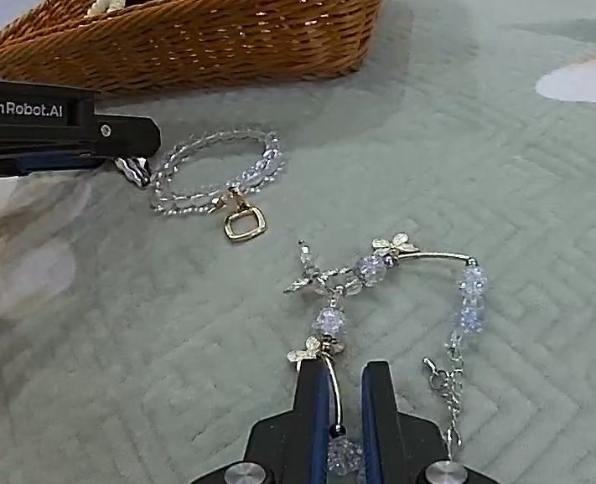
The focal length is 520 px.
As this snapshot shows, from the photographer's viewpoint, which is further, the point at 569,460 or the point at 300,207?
the point at 300,207

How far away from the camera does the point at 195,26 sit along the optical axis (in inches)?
9.47

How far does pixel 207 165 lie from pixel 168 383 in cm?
11.1

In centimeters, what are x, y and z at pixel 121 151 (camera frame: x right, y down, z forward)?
(-7.9, -4.0, 21.9)

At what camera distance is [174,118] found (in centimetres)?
26.6

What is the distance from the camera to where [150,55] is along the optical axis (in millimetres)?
267

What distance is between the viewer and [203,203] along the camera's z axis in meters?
0.205

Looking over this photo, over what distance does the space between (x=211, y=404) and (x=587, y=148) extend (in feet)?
0.553

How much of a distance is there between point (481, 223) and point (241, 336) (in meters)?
0.086

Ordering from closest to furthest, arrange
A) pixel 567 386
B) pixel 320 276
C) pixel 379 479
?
pixel 379 479 < pixel 567 386 < pixel 320 276

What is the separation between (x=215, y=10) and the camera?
0.228 m

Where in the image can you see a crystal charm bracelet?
[372,269]

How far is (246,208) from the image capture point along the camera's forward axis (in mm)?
194

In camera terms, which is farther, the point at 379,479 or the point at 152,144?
the point at 152,144

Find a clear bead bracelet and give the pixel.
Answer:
(215, 182)

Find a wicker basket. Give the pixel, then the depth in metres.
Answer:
(265,31), 0.238 metres

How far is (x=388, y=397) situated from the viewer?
0.345 ft

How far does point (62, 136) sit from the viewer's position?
0.160 m

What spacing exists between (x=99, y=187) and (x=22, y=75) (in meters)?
0.128

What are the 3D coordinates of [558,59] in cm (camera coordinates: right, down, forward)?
(13.8, -9.9, 23.8)
